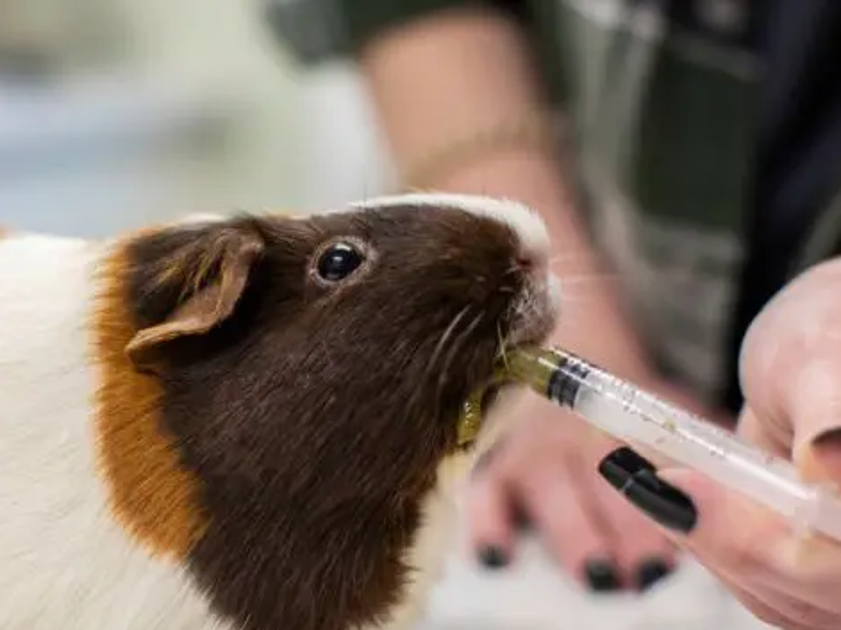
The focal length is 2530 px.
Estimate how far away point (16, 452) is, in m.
0.576
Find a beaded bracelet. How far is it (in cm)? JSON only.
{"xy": [479, 149], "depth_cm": 91.3}
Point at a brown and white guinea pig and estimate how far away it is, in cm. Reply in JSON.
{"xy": [99, 473], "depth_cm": 57.1}
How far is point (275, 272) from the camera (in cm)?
57.6
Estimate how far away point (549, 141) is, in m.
0.942
